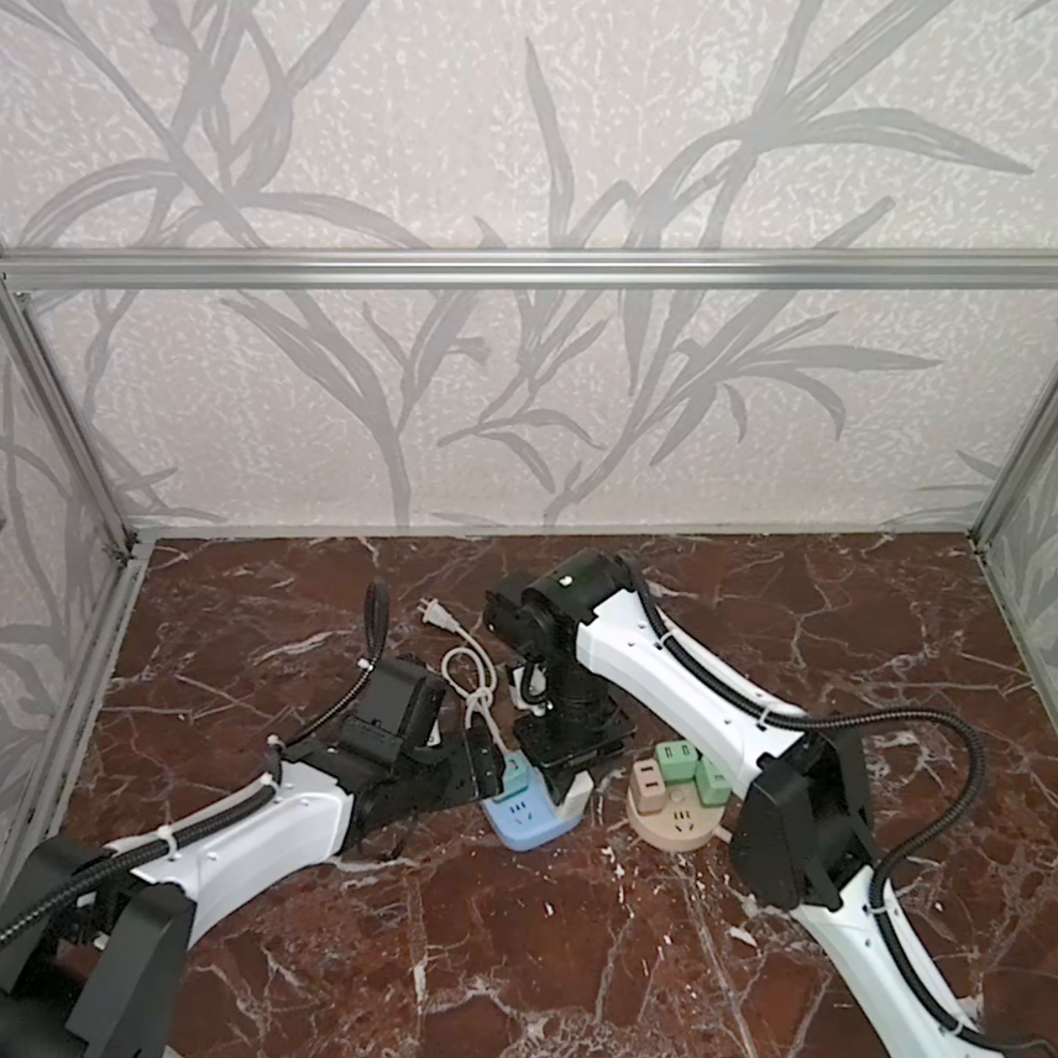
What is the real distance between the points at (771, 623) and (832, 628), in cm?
7.7
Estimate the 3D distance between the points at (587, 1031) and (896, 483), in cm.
82.3
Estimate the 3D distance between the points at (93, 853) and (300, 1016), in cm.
44.2
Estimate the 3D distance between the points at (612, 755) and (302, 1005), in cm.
37.2
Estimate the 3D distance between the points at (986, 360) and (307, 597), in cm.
88.4
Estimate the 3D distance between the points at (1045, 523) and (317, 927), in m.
1.012
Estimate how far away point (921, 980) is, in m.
0.650
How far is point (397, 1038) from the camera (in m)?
0.832
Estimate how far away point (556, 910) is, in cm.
90.6
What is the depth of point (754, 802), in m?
0.610
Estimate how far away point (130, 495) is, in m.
1.225
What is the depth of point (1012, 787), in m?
0.999
